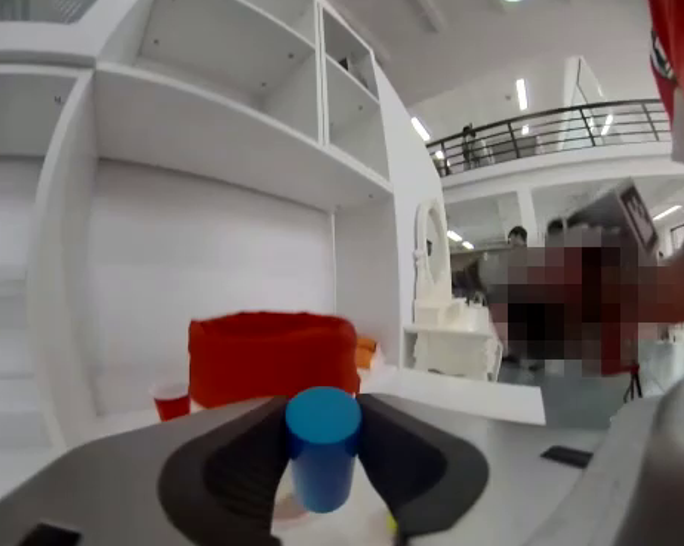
pixel (354, 428) distance from lens:
8.5 cm
camera range gap pixel (138, 204) over pixel (274, 407):
23.3 cm
pixel (123, 416) camera range:
24.4 cm
pixel (372, 284) depth (from camera):
65.7 cm
pixel (111, 219) depth (from camera):
27.7 cm
pixel (501, 236) z-depth:
458.6 cm
